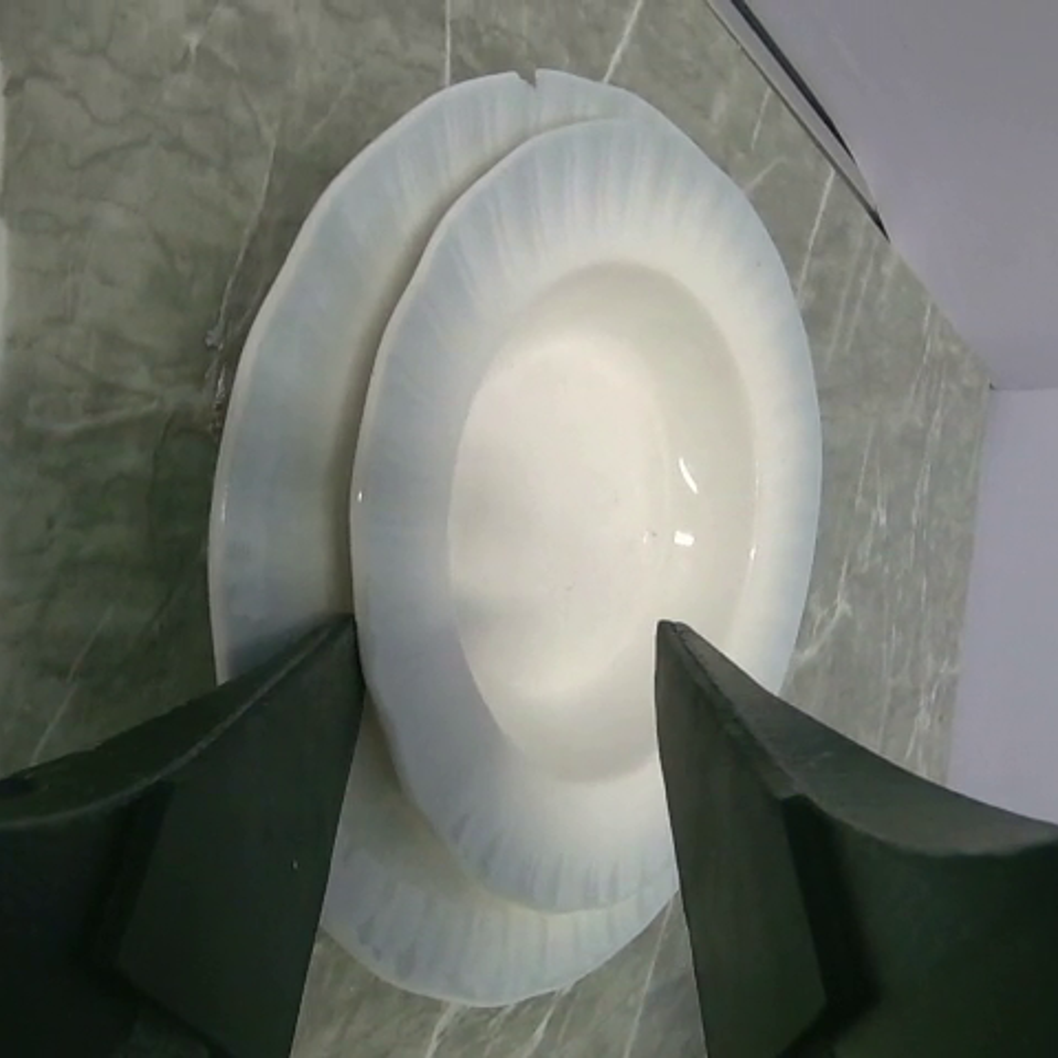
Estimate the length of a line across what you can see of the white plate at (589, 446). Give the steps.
True size ~ 16.9 cm
Opposite edges: (585, 124), (585, 907)
Apparent size = 907 - 124 = 783 px
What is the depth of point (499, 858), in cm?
17.6
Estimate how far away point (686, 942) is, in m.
0.331
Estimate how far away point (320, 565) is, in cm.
14.4
